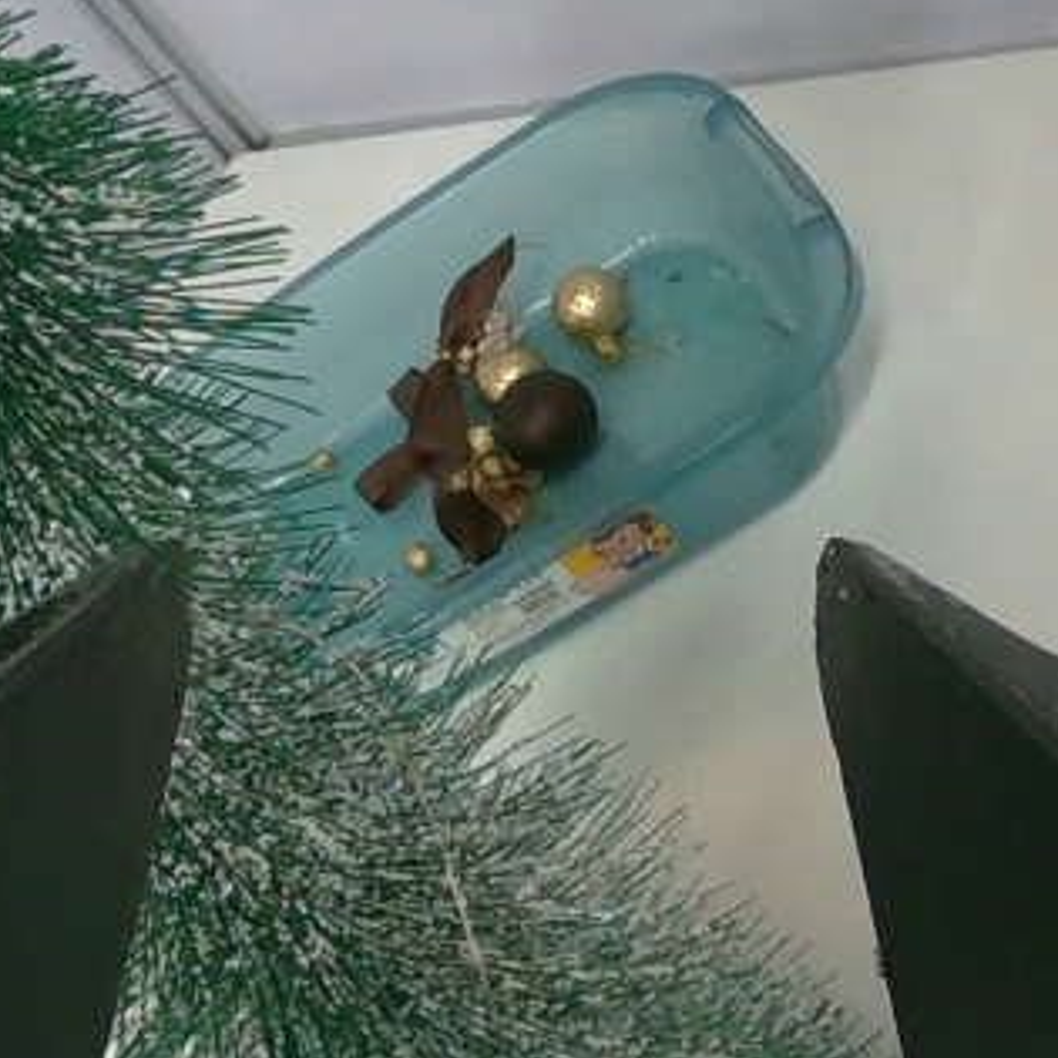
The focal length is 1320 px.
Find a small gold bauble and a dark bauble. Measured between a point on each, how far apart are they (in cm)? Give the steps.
Small gold bauble: at (498, 367), depth ≈ 63.3 cm
Dark bauble: at (549, 414), depth ≈ 58.8 cm
Difference across the image ≈ 3.2 cm
Depth difference = 63.3 - 58.8 = 4.5 cm
Distance = sqrt(difference across the image^2 + depth difference^2) = sqrt(3.2^2 + 4.5^2) = 5.5 cm
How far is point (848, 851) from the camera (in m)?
0.445
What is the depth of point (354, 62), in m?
0.883
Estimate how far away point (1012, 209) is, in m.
0.574
